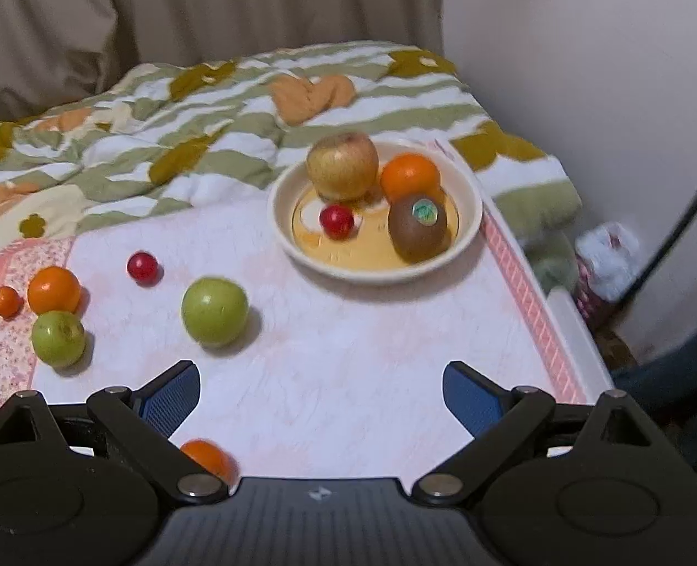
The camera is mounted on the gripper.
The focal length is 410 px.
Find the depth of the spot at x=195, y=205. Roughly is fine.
Estimated at 27 inches.
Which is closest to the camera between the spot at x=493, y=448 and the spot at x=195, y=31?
The spot at x=493, y=448.
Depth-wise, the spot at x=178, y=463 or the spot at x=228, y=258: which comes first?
Pretty sure it's the spot at x=178, y=463.
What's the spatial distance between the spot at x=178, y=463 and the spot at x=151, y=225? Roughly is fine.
Straight line: 16 inches.
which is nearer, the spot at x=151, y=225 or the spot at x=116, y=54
It's the spot at x=151, y=225.
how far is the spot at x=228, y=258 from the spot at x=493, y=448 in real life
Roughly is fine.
~14 inches
